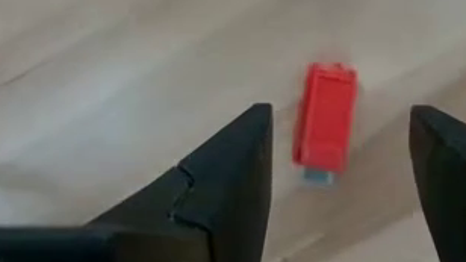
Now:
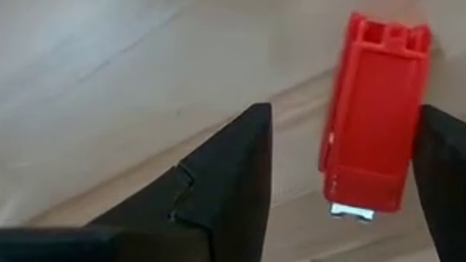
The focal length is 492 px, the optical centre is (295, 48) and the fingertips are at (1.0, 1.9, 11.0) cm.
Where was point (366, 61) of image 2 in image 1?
[322, 83]
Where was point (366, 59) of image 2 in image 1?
[322, 82]
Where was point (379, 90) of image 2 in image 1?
[331, 98]
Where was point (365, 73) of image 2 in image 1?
[321, 90]
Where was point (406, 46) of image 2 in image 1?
[346, 75]
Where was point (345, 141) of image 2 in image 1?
[314, 130]
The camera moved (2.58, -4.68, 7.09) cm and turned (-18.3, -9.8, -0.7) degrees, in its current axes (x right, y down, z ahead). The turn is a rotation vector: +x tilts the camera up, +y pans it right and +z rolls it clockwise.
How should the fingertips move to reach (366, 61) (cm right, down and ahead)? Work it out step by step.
Match in image 1: (322, 83)
Lens distortion: small
With the camera's turn undone = (322, 83) rotated by (18.3, 9.8, 0.7) degrees = (411, -77)
Disparity in y = -77 - 61 = -138 px
Pixels from centre = -77 - 48 = -125 px
Depth = (focal length × move down - pixels from centre × move ahead) / disparity = (492 × (-4.68) - (-125) × 7.09) / (-138) = (-2302.56 - (-886.25)) / (-138) = -1416.31 / (-138) = 10.3 cm
Right of the camera = (x - centre x) × depth / focal length = (366 - 295) × 10.3 / 492 = 1.5 cm
Down from the camera = (y - centre y) × depth / focal length = (61 - 48) × 10.3 / 492 = 0.3 cm
From the fingertips = (right, down, depth) - fingertips = (1.5, 0.3, 10.3) - (1.0, 1.9, 11.0) = (0.5, -1.6, -0.7) cm
Is that point where the fingertips would close? maybe
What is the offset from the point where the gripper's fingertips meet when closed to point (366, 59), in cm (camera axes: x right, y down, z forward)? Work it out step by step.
Match in image 1: (322, 82)
Lens distortion: small
With the camera's turn undone = (322, 82) rotated by (18.3, 9.8, 0.7) degrees = (411, -79)
Disparity in y = -79 - 59 = -138 px
Pixels from centre = -79 - 48 = -127 px
Depth = (focal length × move down - pixels from centre × move ahead) / disparity = (492 × (-4.68) - (-127) × 7.09) / (-138) = (-2302.56 - (-900.43)) / (-138) = -1402.13 / (-138) = 10.2 cm
Right of the camera = (x - centre x) × depth / focal length = (366 - 295) × 10.2 / 492 = 1.5 cm
Down from the camera = (y - centre y) × depth / focal length = (59 - 48) × 10.2 / 492 = 0.2 cm
From the fingertips = (right, down, depth) - fingertips = (1.5, 0.2, 10.2) - (1.0, 1.9, 11.0) = (0.5, -1.7, -0.8) cm
Is that point where the fingertips would close? no
